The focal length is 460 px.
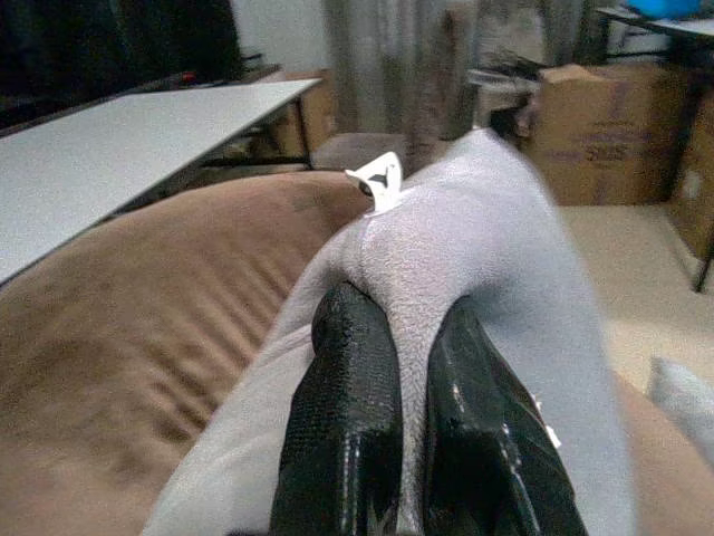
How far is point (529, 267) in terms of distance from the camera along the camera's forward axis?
112 mm

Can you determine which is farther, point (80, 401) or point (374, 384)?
point (80, 401)

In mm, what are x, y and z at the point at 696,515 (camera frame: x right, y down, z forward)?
(388, 280, 524)

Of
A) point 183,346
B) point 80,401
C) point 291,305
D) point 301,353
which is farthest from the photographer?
point 183,346

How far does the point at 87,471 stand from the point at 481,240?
404mm

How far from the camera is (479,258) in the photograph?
0.090 m

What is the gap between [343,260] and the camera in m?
0.093

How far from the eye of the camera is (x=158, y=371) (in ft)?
1.511

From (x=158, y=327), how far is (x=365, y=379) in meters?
0.472

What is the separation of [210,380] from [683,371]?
70.8cm

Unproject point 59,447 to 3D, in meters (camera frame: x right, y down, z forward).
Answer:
(-0.238, 0.142, 0.367)

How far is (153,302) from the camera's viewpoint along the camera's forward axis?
49.6cm

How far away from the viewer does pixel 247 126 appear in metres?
0.995

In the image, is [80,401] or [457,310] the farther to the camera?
[80,401]

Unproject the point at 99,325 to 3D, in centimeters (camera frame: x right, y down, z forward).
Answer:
(-25.3, 5.5, 44.9)

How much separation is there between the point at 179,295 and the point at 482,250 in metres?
0.484

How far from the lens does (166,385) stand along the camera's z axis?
0.460 m

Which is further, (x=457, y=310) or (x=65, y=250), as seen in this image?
(x=65, y=250)

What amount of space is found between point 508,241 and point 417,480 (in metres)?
0.061

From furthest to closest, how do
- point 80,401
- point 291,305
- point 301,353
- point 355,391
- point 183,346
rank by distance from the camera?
point 183,346
point 80,401
point 291,305
point 301,353
point 355,391

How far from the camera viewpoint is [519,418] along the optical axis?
6.3 centimetres

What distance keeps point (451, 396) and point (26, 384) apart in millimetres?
440

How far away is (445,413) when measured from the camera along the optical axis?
62 millimetres
